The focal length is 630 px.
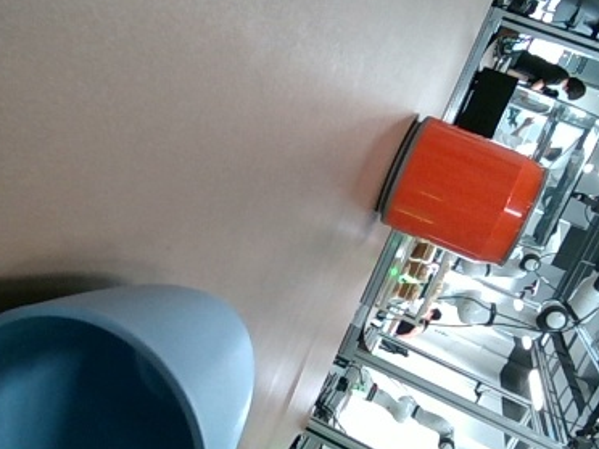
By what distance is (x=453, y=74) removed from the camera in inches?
49.31

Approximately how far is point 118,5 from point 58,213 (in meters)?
0.060

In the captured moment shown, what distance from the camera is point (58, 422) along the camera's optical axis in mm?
195

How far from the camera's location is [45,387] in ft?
0.626

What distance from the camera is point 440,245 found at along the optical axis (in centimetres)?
98.4

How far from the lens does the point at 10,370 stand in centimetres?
17.5

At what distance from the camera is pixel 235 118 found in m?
0.281

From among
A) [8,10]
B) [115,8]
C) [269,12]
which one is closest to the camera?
[8,10]

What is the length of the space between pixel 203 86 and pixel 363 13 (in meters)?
0.218

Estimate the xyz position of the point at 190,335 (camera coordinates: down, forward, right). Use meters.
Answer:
(0.031, 0.169, -0.030)

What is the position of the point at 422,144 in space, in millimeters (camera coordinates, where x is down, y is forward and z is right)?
(-117, 942, 181)

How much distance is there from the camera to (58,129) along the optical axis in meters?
0.164

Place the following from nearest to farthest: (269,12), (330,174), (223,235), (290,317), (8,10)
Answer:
(8,10), (269,12), (223,235), (330,174), (290,317)

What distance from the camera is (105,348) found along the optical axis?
212 millimetres

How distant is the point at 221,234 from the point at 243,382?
13.7 centimetres

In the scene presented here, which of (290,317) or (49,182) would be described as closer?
(49,182)

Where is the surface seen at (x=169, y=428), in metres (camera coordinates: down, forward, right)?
(0.072, 0.212, -0.045)

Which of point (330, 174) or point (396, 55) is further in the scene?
point (396, 55)

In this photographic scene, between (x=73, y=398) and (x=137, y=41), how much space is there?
116 millimetres

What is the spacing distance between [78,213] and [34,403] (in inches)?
2.40

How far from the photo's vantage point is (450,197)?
92.3 cm

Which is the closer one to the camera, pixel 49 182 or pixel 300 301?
pixel 49 182

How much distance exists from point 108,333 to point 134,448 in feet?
0.130
